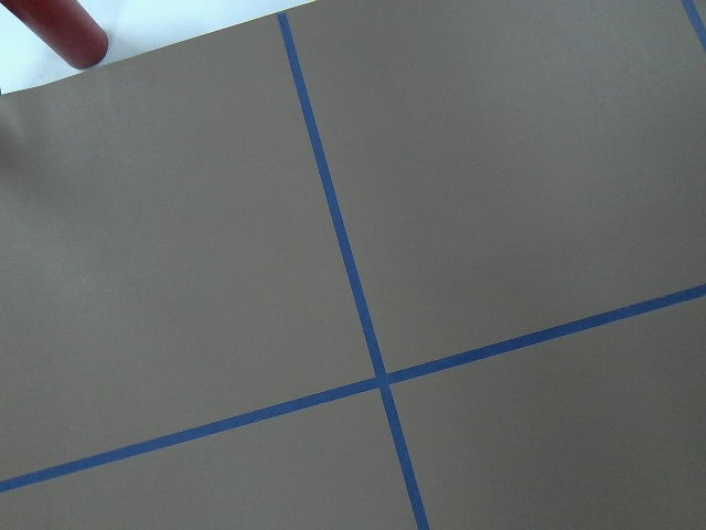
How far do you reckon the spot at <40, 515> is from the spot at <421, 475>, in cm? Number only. 36.0
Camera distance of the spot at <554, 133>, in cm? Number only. 50.3
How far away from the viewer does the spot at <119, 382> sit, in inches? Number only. 19.5
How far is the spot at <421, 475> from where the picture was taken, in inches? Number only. 18.1
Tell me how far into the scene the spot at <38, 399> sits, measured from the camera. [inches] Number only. 19.6
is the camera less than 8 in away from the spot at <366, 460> Nope.
